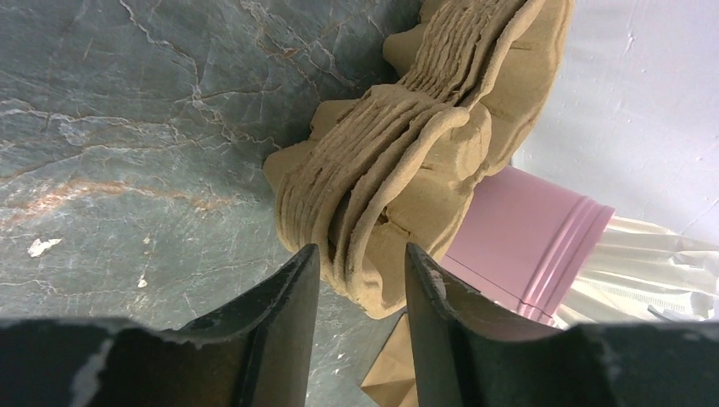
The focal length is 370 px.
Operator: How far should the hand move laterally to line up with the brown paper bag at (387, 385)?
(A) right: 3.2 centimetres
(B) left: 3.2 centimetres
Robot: (A) right: 3.2 centimetres
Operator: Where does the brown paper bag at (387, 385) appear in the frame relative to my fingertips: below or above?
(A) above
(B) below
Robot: (B) below
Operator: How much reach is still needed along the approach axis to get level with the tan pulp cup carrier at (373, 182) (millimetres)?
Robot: 25 millimetres
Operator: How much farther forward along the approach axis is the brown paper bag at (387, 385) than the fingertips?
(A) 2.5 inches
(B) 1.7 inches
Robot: (B) 1.7 inches
